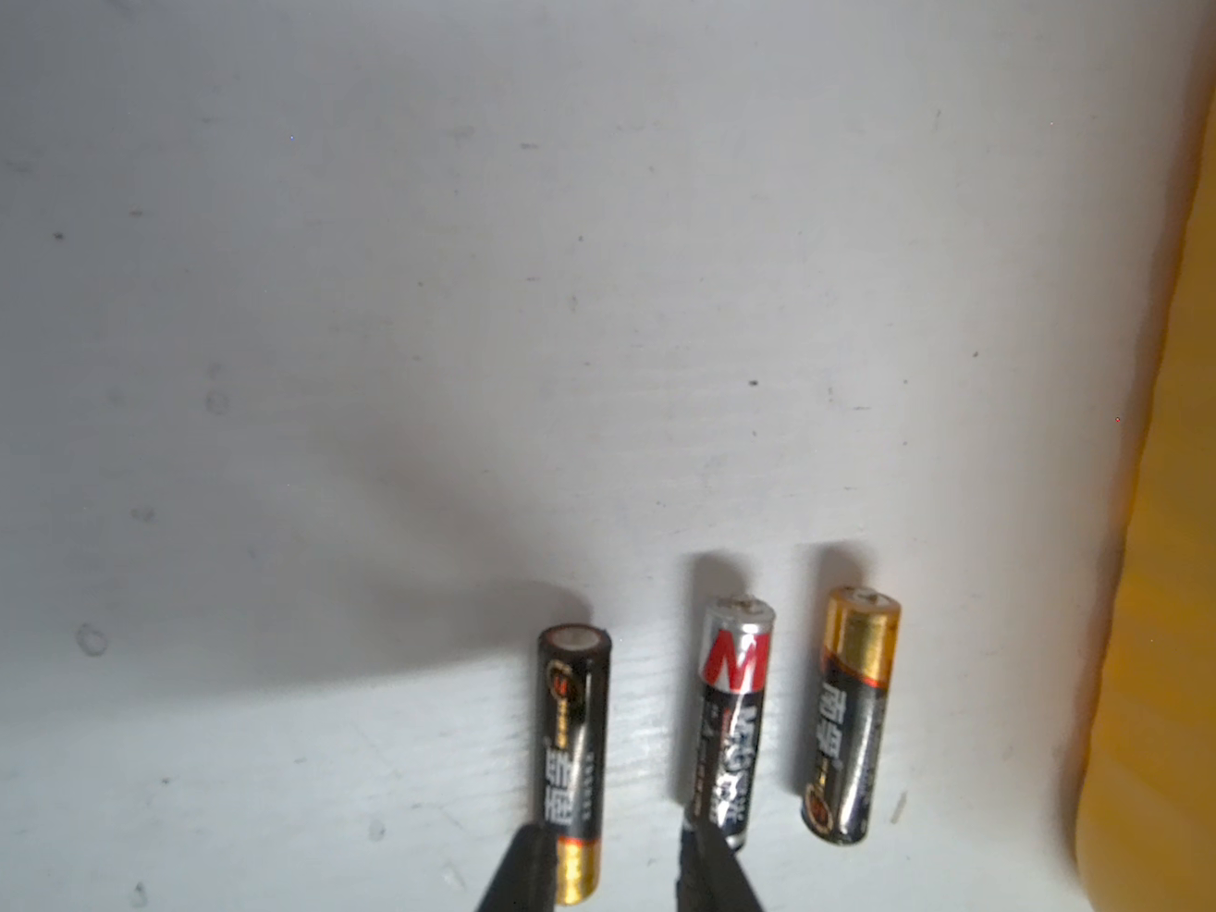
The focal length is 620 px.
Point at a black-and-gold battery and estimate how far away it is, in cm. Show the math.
Position in the image: (575, 770)
Edge pixels: (574, 624), (574, 905)
Apparent span = 905 − 624 = 281 px
Real span ≈ 5.2 cm
Distance = focal length × real span / apparent span = 620 × 5.2 / 281 = 11.5 cm
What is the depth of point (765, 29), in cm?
10.7
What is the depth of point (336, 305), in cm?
10.4
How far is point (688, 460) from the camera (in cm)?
12.0
